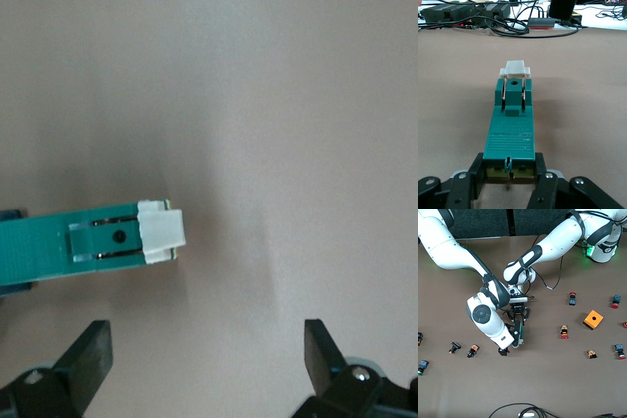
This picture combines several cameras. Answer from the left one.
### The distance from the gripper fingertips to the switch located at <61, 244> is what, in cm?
12.5 cm

